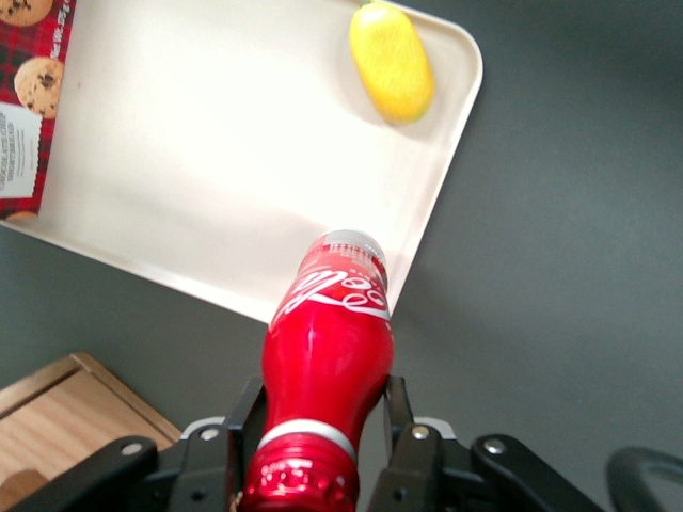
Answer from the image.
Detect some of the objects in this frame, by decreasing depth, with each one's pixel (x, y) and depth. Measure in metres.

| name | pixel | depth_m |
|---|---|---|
| white tray | [200, 149] | 0.344 |
| wooden box | [51, 419] | 0.321 |
| red cookie package | [34, 34] | 0.312 |
| yellow mango | [388, 54] | 0.271 |

